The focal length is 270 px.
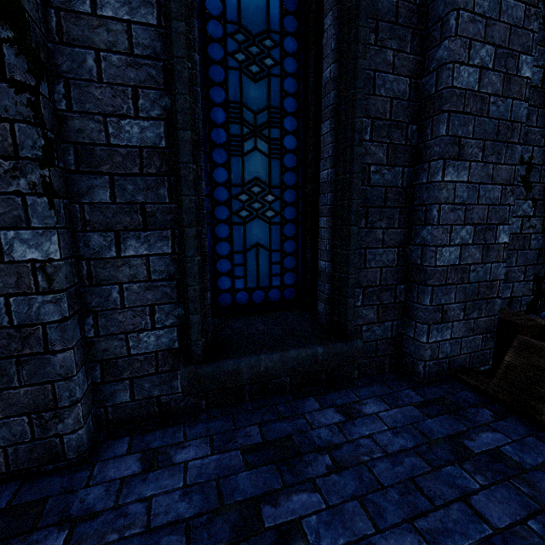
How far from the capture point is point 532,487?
162 cm

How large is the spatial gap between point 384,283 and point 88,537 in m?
2.72

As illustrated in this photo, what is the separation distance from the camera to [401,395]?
2496 mm

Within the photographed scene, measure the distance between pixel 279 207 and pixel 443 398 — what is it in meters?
2.32

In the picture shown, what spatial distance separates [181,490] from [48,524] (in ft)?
2.18

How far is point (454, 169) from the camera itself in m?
2.38

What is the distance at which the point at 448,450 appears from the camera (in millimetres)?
1882

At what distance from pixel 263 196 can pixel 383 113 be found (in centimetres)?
128

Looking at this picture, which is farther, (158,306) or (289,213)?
(289,213)

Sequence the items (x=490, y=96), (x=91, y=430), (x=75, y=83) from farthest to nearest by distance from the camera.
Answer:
1. (x=490, y=96)
2. (x=91, y=430)
3. (x=75, y=83)

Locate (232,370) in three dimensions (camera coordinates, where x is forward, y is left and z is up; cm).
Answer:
(201, 30, -72)

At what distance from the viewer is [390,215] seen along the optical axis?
2590mm

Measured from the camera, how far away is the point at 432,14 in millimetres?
2320

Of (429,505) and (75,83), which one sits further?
(75,83)

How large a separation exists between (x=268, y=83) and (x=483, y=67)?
182cm

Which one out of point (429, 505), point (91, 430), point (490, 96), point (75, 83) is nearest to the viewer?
point (429, 505)

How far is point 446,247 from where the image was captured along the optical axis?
2.49 meters

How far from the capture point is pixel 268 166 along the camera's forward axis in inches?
103

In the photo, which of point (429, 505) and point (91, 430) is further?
point (91, 430)

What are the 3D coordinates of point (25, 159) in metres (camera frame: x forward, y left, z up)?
(1.47, 1.33, 0.61)

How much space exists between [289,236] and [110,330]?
1760 millimetres

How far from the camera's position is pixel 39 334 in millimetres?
1620

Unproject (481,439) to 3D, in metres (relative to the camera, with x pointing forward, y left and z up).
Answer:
(1.98, -1.52, -1.21)
